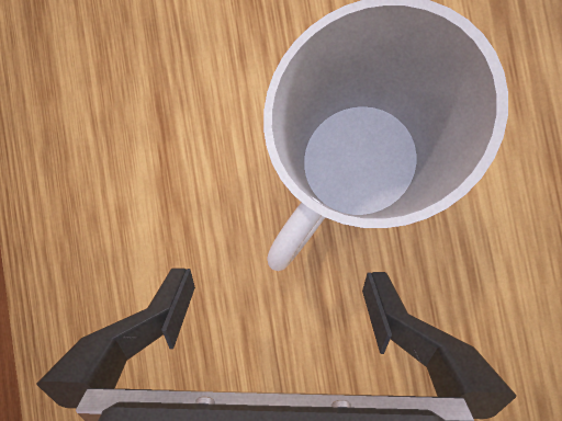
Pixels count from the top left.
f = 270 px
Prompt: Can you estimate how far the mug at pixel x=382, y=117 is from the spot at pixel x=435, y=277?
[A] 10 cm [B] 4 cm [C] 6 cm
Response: A

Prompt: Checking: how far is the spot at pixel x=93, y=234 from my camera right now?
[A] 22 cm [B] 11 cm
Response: A

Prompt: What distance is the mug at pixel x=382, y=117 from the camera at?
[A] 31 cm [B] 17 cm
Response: B

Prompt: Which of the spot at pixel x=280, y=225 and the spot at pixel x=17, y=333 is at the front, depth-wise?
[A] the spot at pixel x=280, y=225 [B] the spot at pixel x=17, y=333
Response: A

